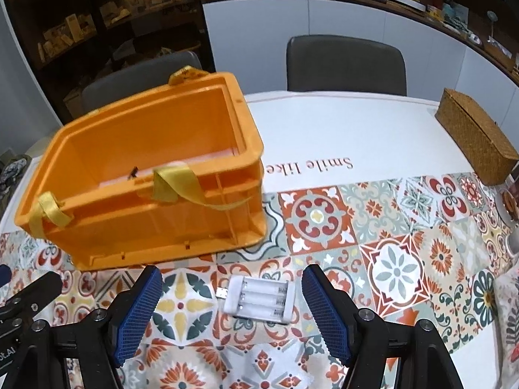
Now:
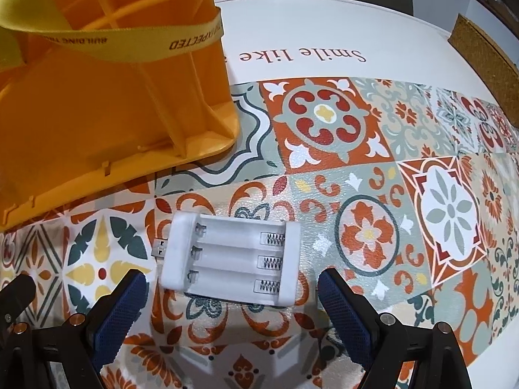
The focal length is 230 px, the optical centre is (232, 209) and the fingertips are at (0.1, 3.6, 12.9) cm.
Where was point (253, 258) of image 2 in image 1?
[271, 299]
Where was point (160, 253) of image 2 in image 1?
[221, 295]
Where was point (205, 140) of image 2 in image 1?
[248, 235]
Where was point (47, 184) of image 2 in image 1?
[139, 247]
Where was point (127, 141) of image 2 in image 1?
[203, 232]
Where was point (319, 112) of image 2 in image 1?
[313, 216]
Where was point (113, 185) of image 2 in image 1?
[190, 255]
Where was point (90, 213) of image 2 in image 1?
[170, 269]
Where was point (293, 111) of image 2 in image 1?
[297, 215]
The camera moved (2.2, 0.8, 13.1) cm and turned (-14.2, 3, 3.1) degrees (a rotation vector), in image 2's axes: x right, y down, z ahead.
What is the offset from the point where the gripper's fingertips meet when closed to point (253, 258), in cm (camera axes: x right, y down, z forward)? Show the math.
In image 1: (271, 299)
Lens distortion: too large to triangulate
Depth by eye ≈ 12.7 cm
Right of the camera = (x - centre x) * depth / focal length = (253 - 232) * 12.7 / 230 = 1.2 cm
Down from the camera = (y - centre y) * depth / focal length = (258 - 209) * 12.7 / 230 = 2.7 cm
Offset = (right, down, depth) - fingertips = (1.2, 2.7, 12.7) - (0.1, 3.6, 12.9) = (1.1, -0.9, -0.2) cm
If I closed now, would that point be between the fingertips? yes
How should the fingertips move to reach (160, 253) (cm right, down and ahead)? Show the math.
In image 1: (221, 295)
Lens distortion: small
Corrected for the turn = (221, 295) rotated by (14.2, -3, -3.1) degrees = (213, 235)
Disparity in x = 213 - 160 = 53 px
Pixels from centre = 213 - 232 = -19 px
Depth = (focal length * move right - pixels from centre * move ahead) / disparity = (230 * 2.2 - (-19) * 13.1) / 53 = (506 - (-248.9)) / 53 = 754.9 / 53 = 14.2 cm
Right of the camera ≈ -4.6 cm
Down from the camera ≈ 2.9 cm
Offset = (right, down, depth) - fingertips = (-4.6, 2.9, 14.2) - (0.1, 3.6, 12.9) = (-4.7, -0.7, 1.3) cm
If I closed now, would that point be between the fingertips? maybe
